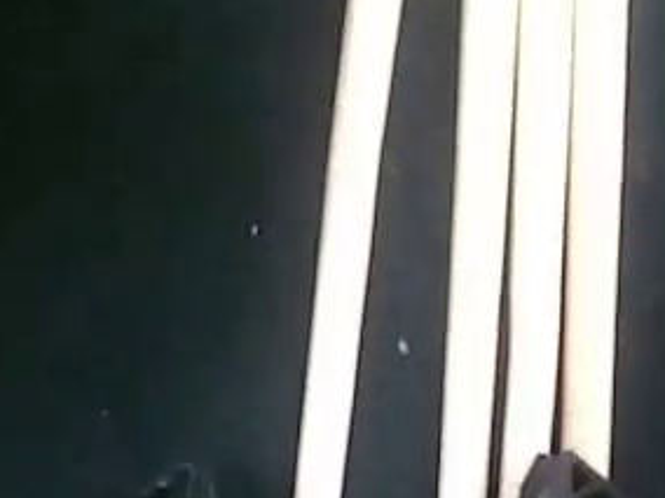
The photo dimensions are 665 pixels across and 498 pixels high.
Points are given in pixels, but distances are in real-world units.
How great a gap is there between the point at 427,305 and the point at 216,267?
0.086ft

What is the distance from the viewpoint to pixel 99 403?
13.1cm

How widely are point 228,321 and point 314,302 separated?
0.036 ft

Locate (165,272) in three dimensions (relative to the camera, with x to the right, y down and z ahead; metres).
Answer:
(-0.020, 0.003, 0.127)

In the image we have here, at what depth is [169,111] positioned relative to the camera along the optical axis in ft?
0.404

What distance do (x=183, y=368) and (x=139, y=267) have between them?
0.045 feet

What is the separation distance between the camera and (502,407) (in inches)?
5.33

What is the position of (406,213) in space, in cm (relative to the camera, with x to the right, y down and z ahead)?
(0.9, -0.4, 12.8)

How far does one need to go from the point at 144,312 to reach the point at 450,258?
0.038m

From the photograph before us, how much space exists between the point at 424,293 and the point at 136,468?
4.3 centimetres

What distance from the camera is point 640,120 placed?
0.419 ft

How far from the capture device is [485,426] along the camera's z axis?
13.6cm

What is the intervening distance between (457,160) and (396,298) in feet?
0.059

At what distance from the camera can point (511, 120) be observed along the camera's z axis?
126 millimetres

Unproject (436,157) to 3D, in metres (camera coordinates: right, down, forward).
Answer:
(0.012, -0.011, 0.127)

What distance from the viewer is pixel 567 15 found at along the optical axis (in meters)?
0.124

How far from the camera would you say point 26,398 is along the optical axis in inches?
5.11

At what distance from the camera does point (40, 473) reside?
0.132 m
